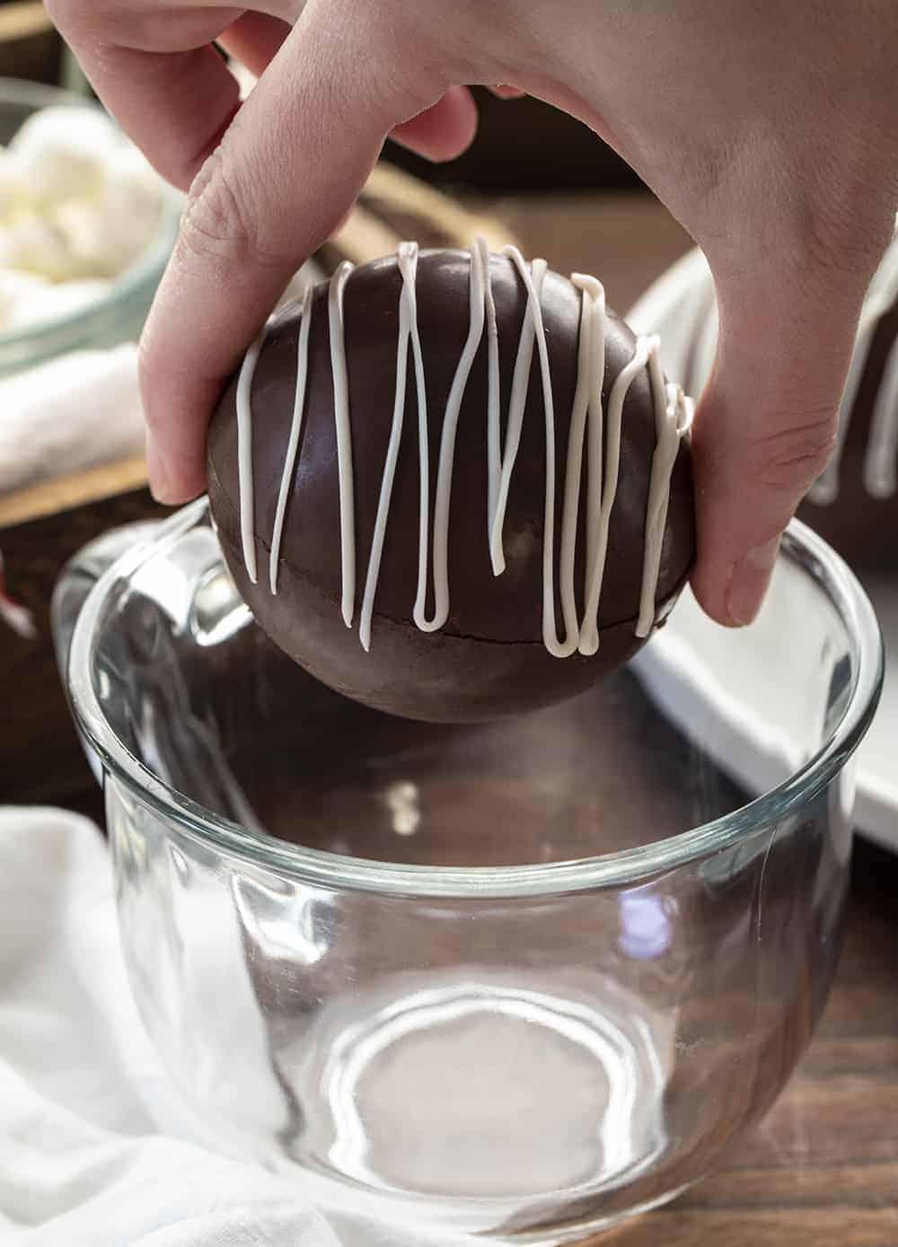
open gripper how much for the chocolate sphere @ (414,519)?
Answer:
approximately 6.5 centimetres
Could you estimate how far the chocolate sphere @ (414,519) is from the camera?
Answer:
approximately 31.4 centimetres
Estimate the distance that separates the glass bowl rim @ (479,877) and the chocolate sphere @ (414,519).
Answer:
approximately 4.7 centimetres
